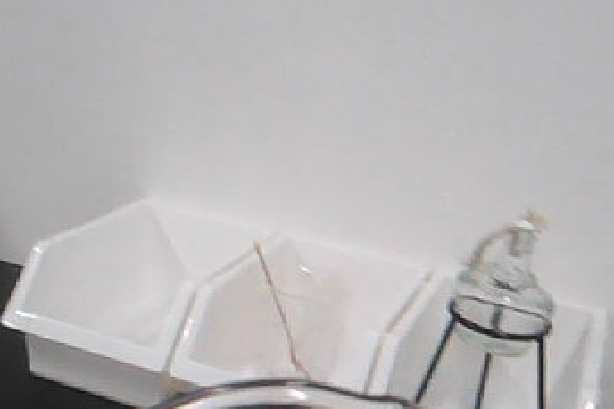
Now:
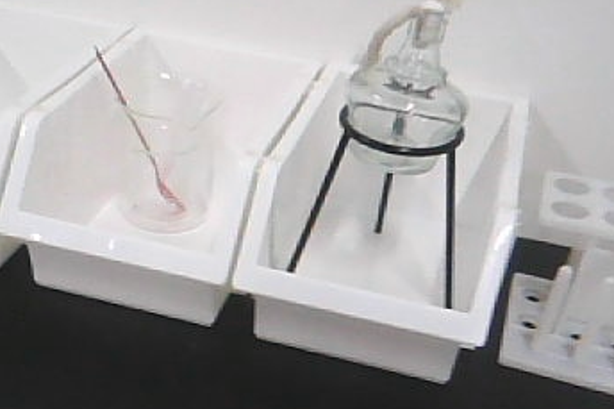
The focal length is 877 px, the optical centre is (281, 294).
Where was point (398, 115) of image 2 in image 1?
[497, 307]
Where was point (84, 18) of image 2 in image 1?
[242, 223]
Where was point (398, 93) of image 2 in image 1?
[498, 289]
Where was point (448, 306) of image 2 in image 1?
out of view
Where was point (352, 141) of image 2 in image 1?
[458, 325]
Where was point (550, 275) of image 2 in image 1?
out of view
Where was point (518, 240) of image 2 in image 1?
out of view
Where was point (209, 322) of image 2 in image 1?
out of view
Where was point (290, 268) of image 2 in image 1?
out of view
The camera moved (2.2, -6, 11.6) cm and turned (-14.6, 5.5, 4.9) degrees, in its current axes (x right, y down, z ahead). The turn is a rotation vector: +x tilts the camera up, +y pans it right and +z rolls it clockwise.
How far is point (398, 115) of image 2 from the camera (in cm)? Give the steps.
In image 1: (497, 307)
Lens distortion: small
Corrected for the turn = (497, 307) rotated by (14.6, -5.5, -4.9) degrees = (405, 66)
Parallax in y = 66 − 115 = -49 px
Pixels from centre = 66 − 294 = -228 px
Depth = (focal length × move down − pixels from centre × move ahead) ÷ parallax = (877 × (-6) − (-228) × 11.6) ÷ (-49) = (-5262 − (-2644.8)) ÷ (-49) = -2617.2 ÷ (-49) = 53.4 cm
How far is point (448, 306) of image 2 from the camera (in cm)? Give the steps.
In image 1: out of view, so can't triangulate
Depth by eye ≈ 57.5 cm
